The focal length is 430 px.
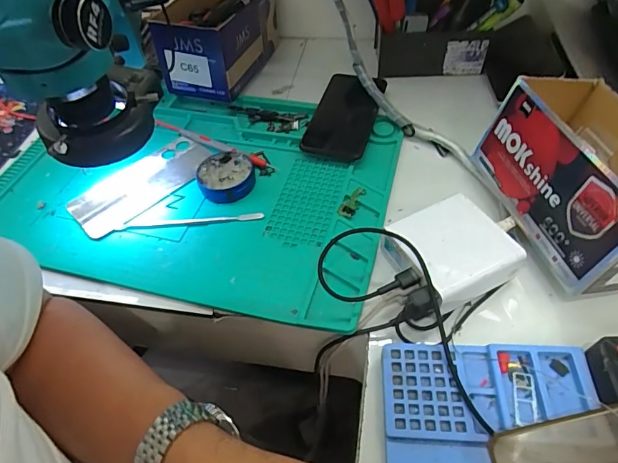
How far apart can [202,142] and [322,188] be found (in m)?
0.163

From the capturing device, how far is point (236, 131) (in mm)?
532

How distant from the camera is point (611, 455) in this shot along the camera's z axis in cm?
28.3

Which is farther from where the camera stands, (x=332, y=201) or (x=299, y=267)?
(x=332, y=201)

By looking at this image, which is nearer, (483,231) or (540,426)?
(540,426)

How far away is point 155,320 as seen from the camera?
1.373 feet

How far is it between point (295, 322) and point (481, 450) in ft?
0.543

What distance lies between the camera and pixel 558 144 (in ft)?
1.155

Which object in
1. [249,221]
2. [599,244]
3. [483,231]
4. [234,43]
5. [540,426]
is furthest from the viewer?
[234,43]

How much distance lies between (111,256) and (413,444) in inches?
12.71

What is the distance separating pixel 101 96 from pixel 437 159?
0.349 metres

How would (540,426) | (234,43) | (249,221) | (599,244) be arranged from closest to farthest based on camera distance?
(540,426), (599,244), (249,221), (234,43)

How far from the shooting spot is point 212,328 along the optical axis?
41.4 centimetres

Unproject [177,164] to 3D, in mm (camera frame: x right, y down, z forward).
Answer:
(-153, -78, 504)

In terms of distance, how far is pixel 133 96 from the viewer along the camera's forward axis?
15.17 inches

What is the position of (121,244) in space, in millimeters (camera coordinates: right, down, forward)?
(-192, 14, 441)

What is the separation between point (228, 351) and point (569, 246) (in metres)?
0.335

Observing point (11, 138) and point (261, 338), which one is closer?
point (261, 338)

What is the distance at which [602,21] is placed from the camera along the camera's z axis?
57.7 centimetres

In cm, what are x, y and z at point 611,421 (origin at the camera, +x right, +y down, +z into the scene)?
(19.1, 12.1, 27.4)

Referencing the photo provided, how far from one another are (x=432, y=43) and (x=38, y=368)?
552 millimetres

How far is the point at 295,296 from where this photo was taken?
15.07 inches

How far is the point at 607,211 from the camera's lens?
0.314 metres
